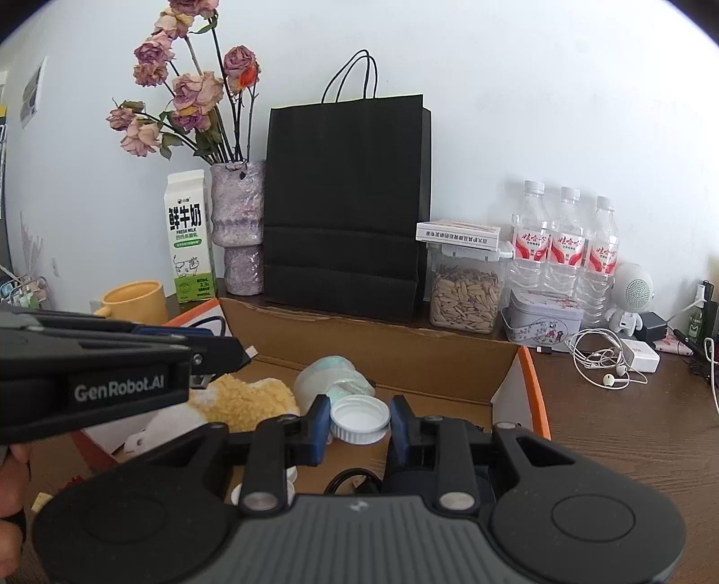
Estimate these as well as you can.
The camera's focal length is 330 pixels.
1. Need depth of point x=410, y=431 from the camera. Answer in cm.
It's roughly 9.8 cm from the lens.
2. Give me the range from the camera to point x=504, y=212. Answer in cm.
Approximately 48.6 cm.
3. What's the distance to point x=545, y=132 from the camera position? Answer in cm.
Roughly 40.8 cm from the viewpoint.
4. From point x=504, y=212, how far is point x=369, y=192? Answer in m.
Approximately 0.227 m.
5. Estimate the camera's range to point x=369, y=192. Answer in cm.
Close to 43.4 cm.
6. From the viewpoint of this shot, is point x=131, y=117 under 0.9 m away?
yes
